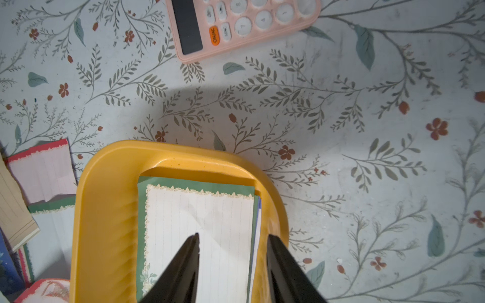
How far away from the viewer does the pink calculator sit? -> Around 16.2 centimeters
Please say if the pink calculator is on the left or right of the tool. -> Left
Which way, up or down in the wrist camera picture, should the jaws move so they point straight at the pink calculator? -> Up
